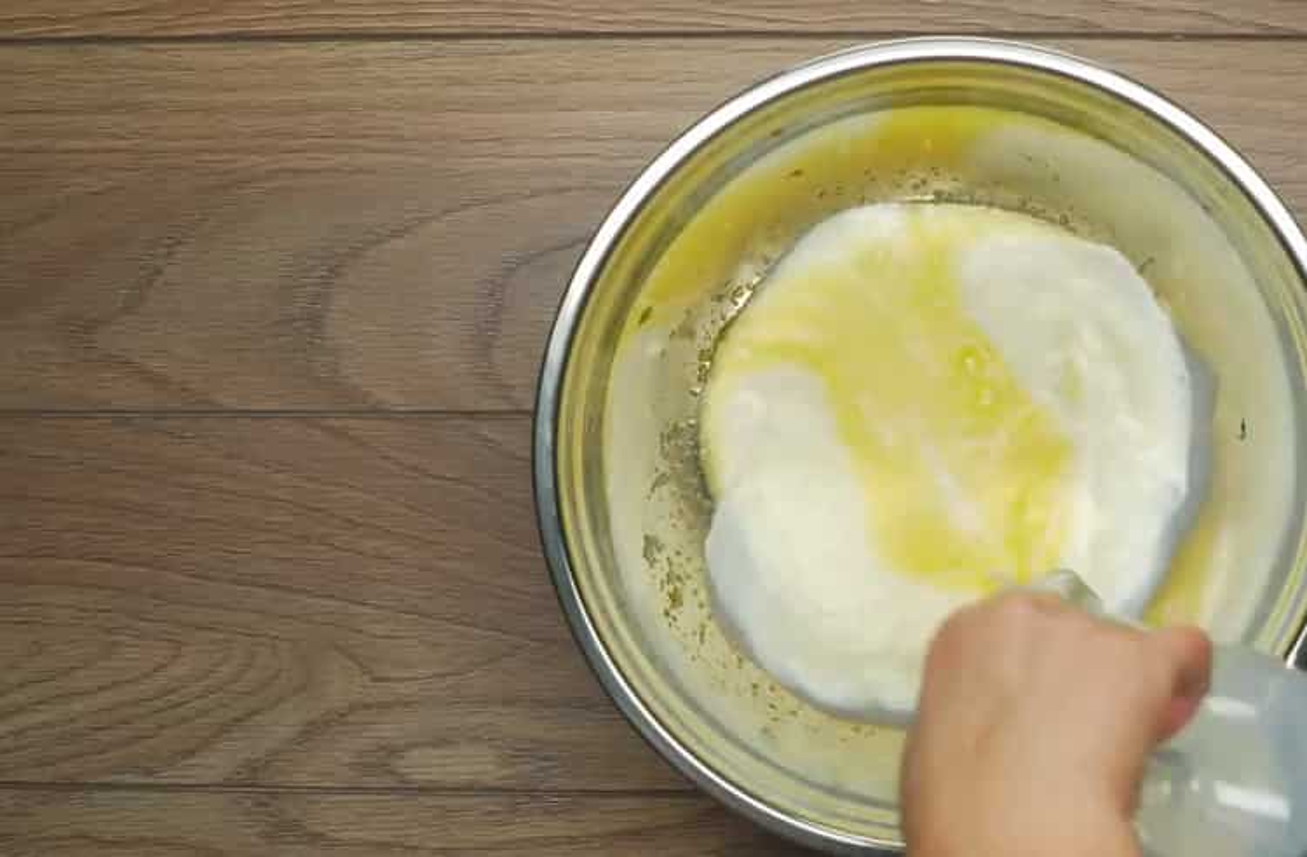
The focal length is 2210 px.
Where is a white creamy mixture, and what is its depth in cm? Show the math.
Location: (934, 438)
Opposite edges: (715, 601), (1147, 284)
Size in pixels = √((1147 − 715)² + (601 − 284)²) = 536 px
Physical size ≈ 15.5 cm
Depth = focal length × physical size ÷ size in pixels = 2210 × 15.5 ÷ 536 = 63.9 cm
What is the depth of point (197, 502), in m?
0.670
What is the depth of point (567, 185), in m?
0.657
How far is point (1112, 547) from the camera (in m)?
0.625
